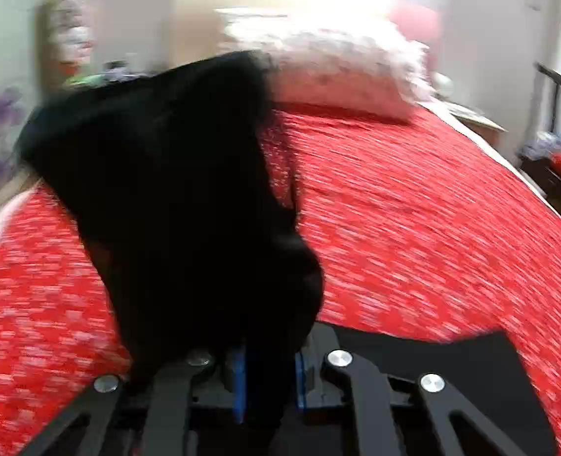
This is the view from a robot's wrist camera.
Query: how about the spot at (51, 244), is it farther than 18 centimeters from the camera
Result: yes
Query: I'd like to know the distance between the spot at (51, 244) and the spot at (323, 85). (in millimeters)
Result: ~897 millimeters
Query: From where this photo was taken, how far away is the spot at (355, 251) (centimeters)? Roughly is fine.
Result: ~44 centimeters
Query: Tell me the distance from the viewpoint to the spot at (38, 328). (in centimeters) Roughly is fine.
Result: ~26 centimeters
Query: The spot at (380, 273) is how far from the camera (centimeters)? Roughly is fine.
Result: ~41 centimeters
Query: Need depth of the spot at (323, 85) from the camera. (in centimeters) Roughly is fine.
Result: ~92 centimeters
